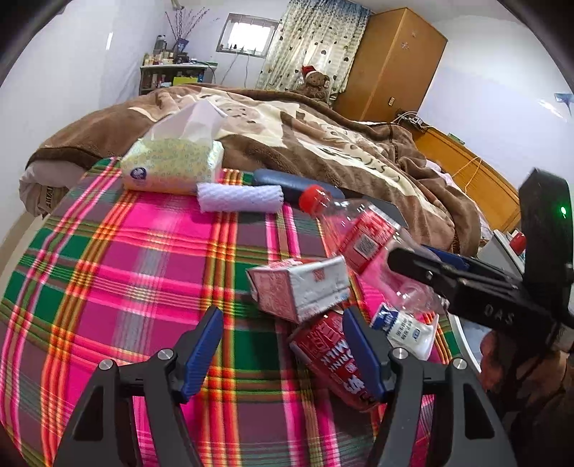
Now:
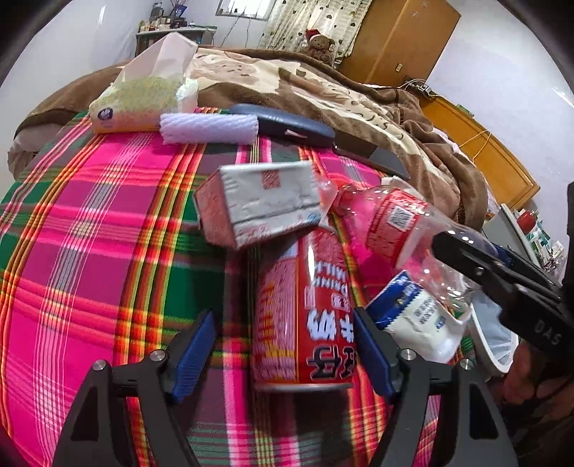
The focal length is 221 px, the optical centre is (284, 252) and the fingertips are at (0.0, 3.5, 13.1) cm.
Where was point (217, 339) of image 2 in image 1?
[277, 382]
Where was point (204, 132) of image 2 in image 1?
[239, 203]
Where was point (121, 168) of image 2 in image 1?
[165, 235]
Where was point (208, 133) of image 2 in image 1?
[241, 205]
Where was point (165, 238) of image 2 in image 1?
[224, 307]
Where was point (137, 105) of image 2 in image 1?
[172, 168]
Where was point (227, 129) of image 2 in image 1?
[258, 201]
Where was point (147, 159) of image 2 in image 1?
[189, 227]
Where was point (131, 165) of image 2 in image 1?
[174, 232]
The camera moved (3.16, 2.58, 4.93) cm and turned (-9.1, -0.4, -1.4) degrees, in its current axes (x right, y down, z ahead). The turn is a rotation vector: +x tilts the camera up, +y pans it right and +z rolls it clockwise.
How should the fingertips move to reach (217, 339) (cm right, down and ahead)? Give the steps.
Match in image 1: (277, 382)
Lens distortion: too large to triangulate
Estimated depth ≈ 11.5 cm
Right of the camera ≈ -3.8 cm
Down from the camera ≈ 5.0 cm
Offset = (right, down, depth) - fingertips = (-3.8, 5.0, 11.5) - (0.0, 3.5, 13.1) = (-3.8, 1.5, -1.6) cm
Between the fingers? maybe
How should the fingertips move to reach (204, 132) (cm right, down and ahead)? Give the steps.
Match in image 1: (239, 203)
Lens distortion: too large to triangulate
Estimated depth ≈ 19.5 cm
Right of the camera ≈ -8.3 cm
Down from the camera ≈ -12.5 cm
Offset = (right, down, depth) - fingertips = (-8.3, -12.5, 19.5) - (0.0, 3.5, 13.1) = (-8.3, -16.0, 6.4) cm
Between the fingers? no
